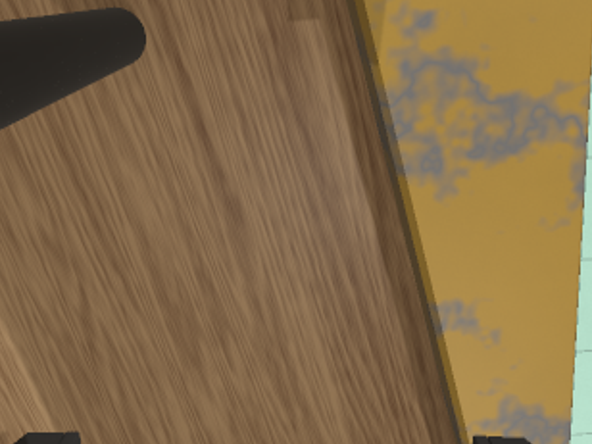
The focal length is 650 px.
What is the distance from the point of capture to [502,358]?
0.621ft

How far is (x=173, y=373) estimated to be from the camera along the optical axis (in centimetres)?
122.0

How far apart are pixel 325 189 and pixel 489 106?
93.6cm

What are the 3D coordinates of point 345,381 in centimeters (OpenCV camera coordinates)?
(9.3, 30.0, 123.1)

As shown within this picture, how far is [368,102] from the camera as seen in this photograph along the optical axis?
1050mm

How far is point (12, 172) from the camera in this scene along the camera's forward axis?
1.082 meters

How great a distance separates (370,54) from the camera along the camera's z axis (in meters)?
0.160

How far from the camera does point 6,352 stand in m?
1.199

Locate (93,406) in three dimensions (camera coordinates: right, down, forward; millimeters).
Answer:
(-384, 349, 1242)

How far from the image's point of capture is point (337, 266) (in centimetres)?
114.9

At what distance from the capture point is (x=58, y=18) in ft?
2.321

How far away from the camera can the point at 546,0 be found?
0.155 meters

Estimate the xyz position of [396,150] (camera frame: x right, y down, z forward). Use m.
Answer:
(0.026, -0.019, 0.168)
